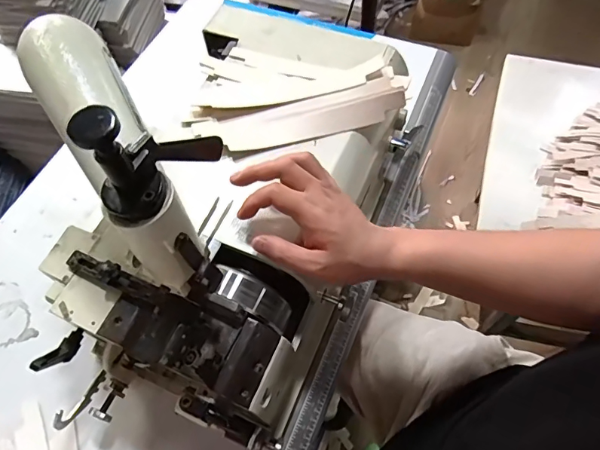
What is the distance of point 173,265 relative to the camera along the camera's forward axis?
316 millimetres

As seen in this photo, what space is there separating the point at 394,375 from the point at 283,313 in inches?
9.53

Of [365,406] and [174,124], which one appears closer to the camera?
[174,124]

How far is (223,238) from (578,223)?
66.3 cm

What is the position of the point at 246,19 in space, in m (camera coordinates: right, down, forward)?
(-0.073, -0.275, 0.589)

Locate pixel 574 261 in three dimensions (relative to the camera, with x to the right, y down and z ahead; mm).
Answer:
(233, 31, 382)

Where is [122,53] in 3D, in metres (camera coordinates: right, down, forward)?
(-0.523, -0.503, 1.282)

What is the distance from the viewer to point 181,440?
19.07 inches

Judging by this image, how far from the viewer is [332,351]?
0.53 m

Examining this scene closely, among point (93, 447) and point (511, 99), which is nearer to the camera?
point (93, 447)

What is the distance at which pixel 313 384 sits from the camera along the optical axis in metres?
0.51

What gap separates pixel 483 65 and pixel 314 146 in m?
1.49

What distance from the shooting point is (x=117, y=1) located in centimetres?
120.2

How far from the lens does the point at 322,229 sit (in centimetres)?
39.7

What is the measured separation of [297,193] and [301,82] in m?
0.19

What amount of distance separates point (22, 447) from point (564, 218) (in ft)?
2.89

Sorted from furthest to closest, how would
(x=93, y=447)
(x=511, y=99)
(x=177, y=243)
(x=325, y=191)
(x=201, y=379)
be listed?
(x=511, y=99) > (x=93, y=447) > (x=325, y=191) > (x=201, y=379) > (x=177, y=243)

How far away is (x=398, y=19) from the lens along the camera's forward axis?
1840mm

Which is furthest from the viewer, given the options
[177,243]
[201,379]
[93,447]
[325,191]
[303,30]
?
[303,30]

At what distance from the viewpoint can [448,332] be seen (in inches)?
23.56

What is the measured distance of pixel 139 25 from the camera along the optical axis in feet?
4.59

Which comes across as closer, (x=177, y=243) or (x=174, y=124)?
(x=177, y=243)

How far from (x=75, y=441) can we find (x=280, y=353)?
0.26 metres
